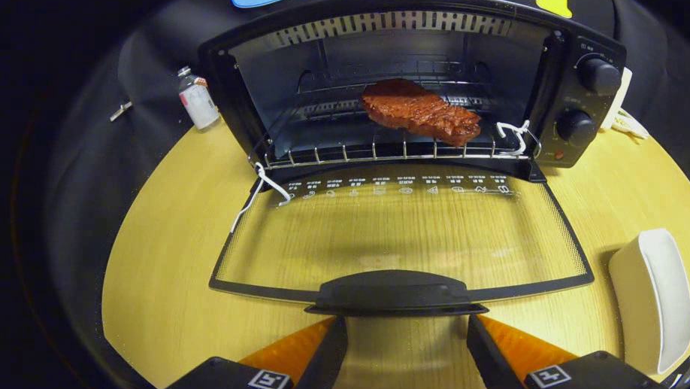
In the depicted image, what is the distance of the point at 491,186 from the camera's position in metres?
0.193

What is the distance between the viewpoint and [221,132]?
420 mm

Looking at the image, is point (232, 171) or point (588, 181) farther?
point (232, 171)

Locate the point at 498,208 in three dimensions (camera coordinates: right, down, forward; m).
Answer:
(0.128, 0.010, 0.178)

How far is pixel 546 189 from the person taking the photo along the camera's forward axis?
0.174 metres

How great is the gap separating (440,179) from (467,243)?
7.5cm

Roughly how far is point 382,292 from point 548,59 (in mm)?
218

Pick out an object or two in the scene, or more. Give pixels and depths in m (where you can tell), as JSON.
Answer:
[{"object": "food", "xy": [420, 110], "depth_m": 0.159}, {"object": "white dish", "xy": [655, 299]}, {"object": "small white bottle", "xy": [198, 102]}, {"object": "wire rack", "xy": [395, 148]}, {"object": "wooden table", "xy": [162, 295]}, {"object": "door handle", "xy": [393, 293], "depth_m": 0.127}]

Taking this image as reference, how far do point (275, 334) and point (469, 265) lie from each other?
15.9cm

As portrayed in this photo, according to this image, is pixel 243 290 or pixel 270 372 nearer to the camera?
pixel 270 372

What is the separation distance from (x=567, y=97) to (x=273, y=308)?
29.8 centimetres

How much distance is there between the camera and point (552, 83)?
4.59 inches

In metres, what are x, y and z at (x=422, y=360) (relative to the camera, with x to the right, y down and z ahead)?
(0.043, 0.120, 0.116)

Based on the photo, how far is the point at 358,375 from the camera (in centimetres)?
12.0

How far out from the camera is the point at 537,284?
4.71 inches

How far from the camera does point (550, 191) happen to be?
17.0 cm

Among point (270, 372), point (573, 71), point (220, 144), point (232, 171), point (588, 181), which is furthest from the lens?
point (220, 144)

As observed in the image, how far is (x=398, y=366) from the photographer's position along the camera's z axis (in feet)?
0.386
